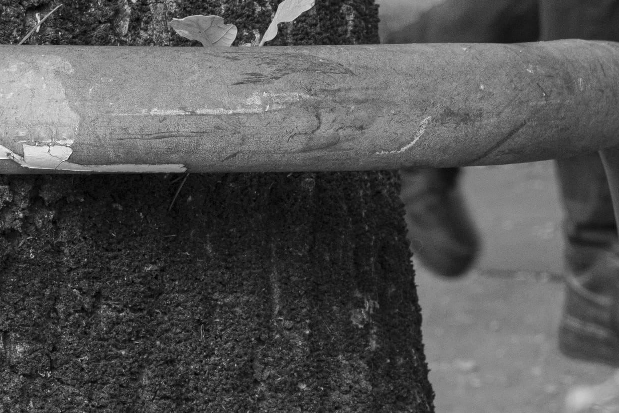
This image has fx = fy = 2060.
Operator: Tell me the distance from the viewpoint to the shoe seen at column 595, row 312. Measure in meters. Round it.
Robot: 2.6
